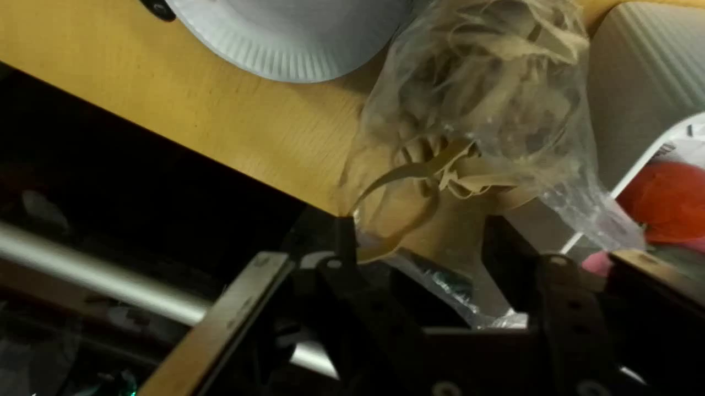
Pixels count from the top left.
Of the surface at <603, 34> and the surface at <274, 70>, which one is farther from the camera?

The surface at <274, 70>.

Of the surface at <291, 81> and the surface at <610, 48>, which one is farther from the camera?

The surface at <291, 81>.

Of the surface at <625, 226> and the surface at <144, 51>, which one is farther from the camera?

The surface at <144, 51>.

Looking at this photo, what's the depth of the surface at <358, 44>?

36.3 cm.

